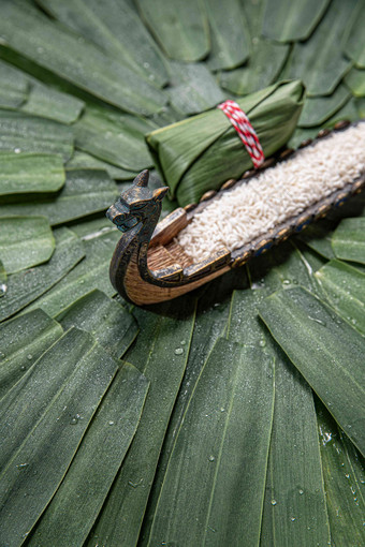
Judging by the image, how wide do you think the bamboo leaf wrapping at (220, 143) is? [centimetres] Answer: 4.5cm
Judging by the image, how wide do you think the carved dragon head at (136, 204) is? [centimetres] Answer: 1.9cm
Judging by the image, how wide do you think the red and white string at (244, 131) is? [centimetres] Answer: 0.9cm
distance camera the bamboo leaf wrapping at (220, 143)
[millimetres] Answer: 390mm
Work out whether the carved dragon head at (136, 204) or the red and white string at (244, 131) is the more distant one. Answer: the red and white string
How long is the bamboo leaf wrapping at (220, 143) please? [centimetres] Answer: 10.2cm
